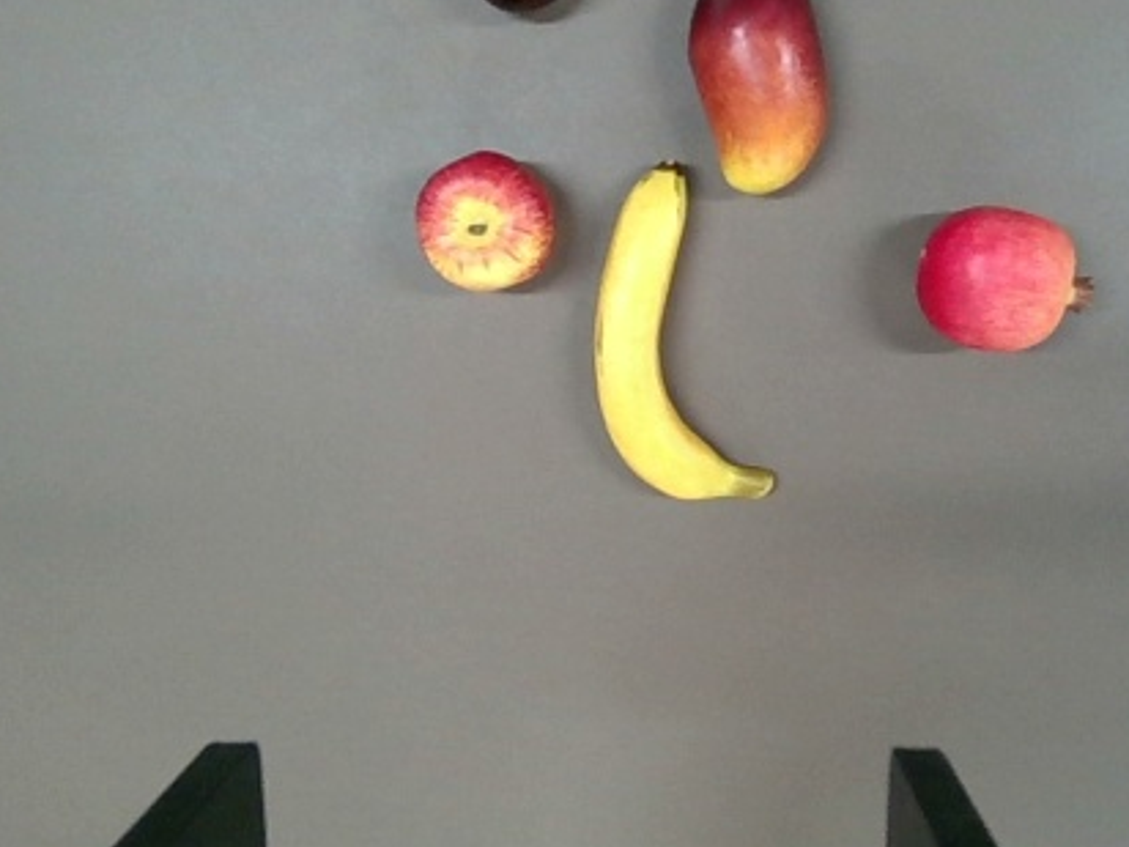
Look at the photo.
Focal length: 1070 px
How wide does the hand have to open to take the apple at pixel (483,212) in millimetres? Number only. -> 70
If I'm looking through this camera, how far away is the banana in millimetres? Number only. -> 585
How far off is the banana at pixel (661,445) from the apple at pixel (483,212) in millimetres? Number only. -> 157
